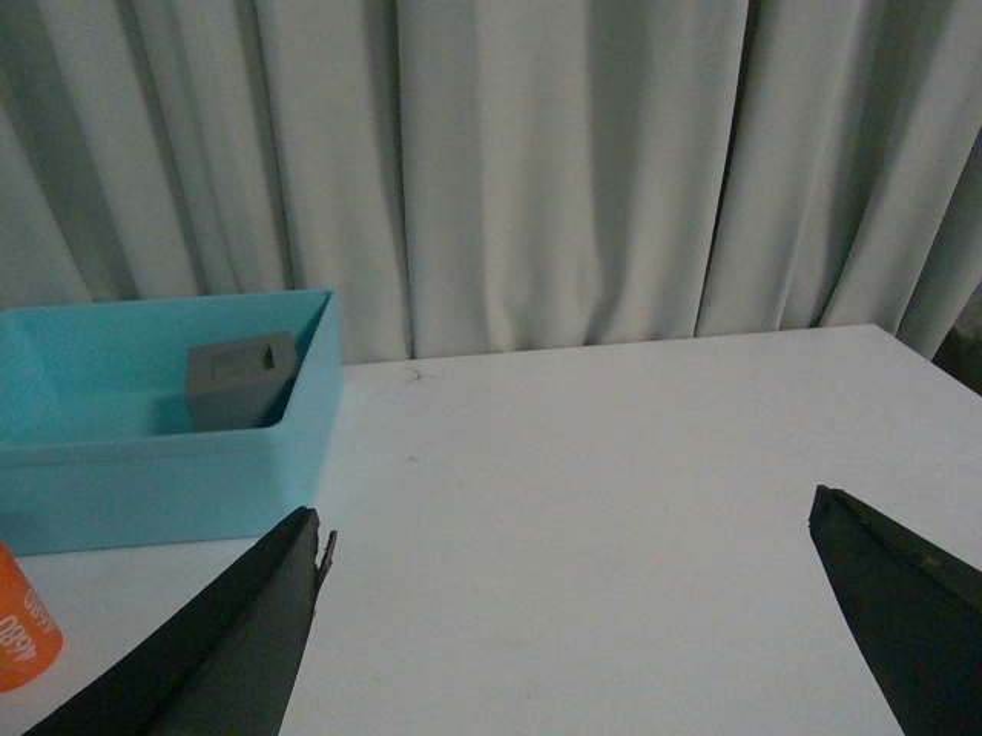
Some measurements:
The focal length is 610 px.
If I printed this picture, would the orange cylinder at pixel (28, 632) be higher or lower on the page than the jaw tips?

lower

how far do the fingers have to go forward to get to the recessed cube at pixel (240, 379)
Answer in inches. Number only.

13.8

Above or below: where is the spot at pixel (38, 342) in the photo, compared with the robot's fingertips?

above

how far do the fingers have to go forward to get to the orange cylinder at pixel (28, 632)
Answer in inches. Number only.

6.2

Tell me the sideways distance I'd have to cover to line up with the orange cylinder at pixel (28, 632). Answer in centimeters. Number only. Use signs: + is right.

-28.4

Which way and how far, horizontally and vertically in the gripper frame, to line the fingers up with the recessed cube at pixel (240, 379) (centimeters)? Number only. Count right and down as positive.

(-21.4, 18.2)

